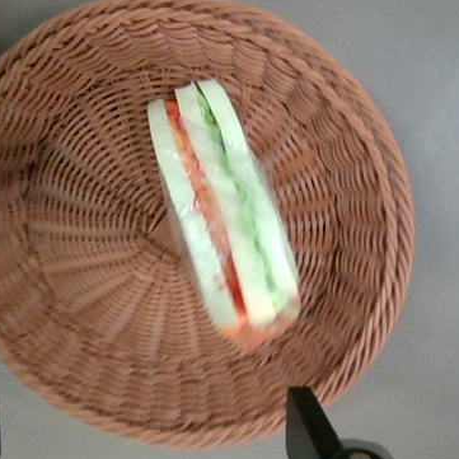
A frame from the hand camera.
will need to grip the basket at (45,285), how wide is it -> 28.8 cm
